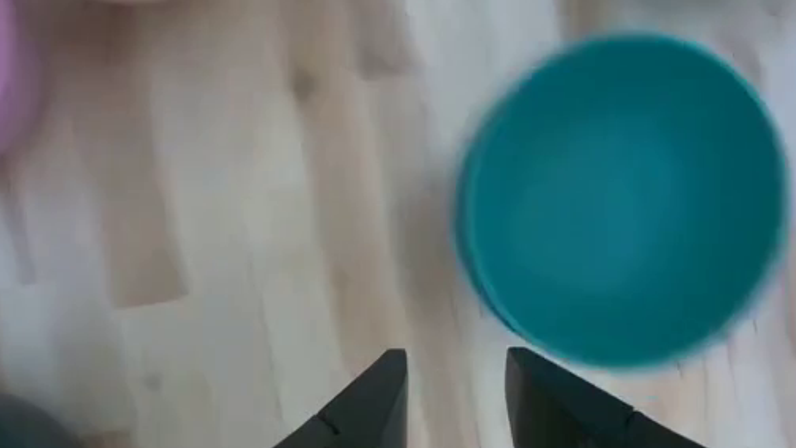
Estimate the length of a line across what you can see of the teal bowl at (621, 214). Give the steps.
Actual size ~ 15.0 cm
Edges: (517, 86), (732, 319)
Apparent size = sqrt((732 - 517)**2 + (319 - 86)**2) = 317 px
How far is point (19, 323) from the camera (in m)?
0.317
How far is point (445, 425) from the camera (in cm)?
33.6
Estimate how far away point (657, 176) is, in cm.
27.0
